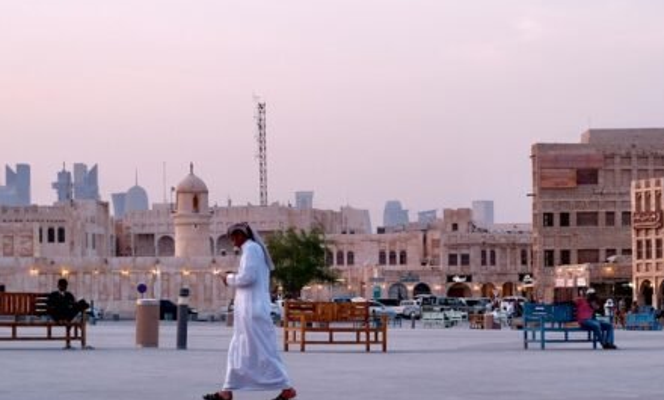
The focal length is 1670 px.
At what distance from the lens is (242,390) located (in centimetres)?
1637

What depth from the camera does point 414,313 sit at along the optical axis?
7397 cm

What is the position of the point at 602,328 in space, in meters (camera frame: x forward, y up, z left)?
(33.08, -2.57, -5.42)

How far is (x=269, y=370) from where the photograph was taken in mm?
16343

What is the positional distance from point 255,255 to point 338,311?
14456mm

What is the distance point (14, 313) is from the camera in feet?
105

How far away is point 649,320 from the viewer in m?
55.6

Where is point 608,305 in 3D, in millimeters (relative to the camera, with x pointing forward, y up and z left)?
(58551, -3745, -9801)

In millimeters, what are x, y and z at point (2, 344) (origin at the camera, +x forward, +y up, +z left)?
(33723, -2896, 6578)

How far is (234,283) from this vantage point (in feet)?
57.2

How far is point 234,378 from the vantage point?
1633 centimetres

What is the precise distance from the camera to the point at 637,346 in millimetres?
35979

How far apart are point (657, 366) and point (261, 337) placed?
991 cm

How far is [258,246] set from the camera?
17465 mm

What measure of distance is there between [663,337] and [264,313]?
101 ft

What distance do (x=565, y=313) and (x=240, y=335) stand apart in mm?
18923
